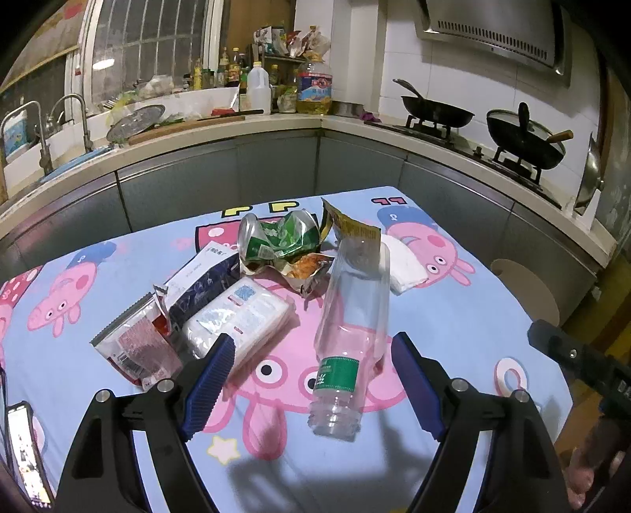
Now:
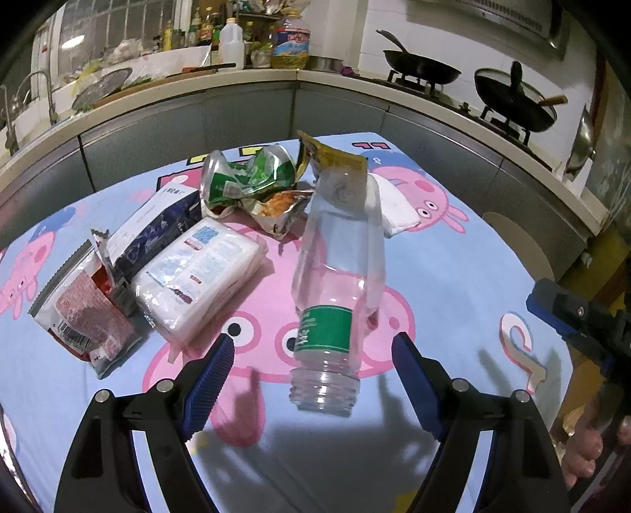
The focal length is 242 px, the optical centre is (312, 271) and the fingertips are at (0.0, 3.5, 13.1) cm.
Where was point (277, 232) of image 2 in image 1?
[303, 292]
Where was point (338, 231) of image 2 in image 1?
[355, 290]
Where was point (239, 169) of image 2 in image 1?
[271, 228]
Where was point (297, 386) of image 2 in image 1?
[313, 414]
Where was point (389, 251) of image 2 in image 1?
[397, 308]
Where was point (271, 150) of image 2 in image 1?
[298, 216]
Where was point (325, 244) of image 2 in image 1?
[343, 301]
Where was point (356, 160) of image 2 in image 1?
[372, 230]
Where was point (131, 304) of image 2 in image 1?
[181, 343]
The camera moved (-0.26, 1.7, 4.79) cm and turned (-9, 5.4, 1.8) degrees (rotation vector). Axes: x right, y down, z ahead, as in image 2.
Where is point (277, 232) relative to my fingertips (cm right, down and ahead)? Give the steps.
Match in image 1: (303, 292)
Lens distortion: small
Without the rotation = (303, 292) rotated by (9, -5.4, -1.8) degrees = (280, 255)
Parallax in y = 255 - 232 = 23 px
Pixels from centre = 255 - 271 = -16 px
Depth = (focal length * move down - pixels from centre * move ahead) / parallax = (242 * 1.7 - (-16) * 4.79) / 23 = (411.4 - (-76.64)) / 23 = 488.04 / 23 = 21.2 cm
Right of the camera = (x - centre x) * depth / focal length = (277 - 312) * 21.2 / 242 = -3.1 cm
Down from the camera = (y - centre y) * depth / focal length = (232 - 271) * 21.2 / 242 = -3.4 cm
From the fingertips = (right, down, depth) - fingertips = (-3.1, -3.4, 21.2) - (0.0, 3.5, 13.1) = (-3.1, -6.9, 8.1) cm
Between the fingers? no
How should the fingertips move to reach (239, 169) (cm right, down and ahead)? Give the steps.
Match in image 1: (271, 228)
Lens distortion: too large to triangulate
Depth by eye ≈ 24.8 cm
Right of the camera ≈ -8.2 cm
Down from the camera ≈ -11.6 cm
From the fingertips = (right, down, depth) - fingertips = (-8.2, -11.6, 24.8) - (0.0, 3.5, 13.1) = (-8.2, -15.1, 11.7) cm
Between the fingers? no
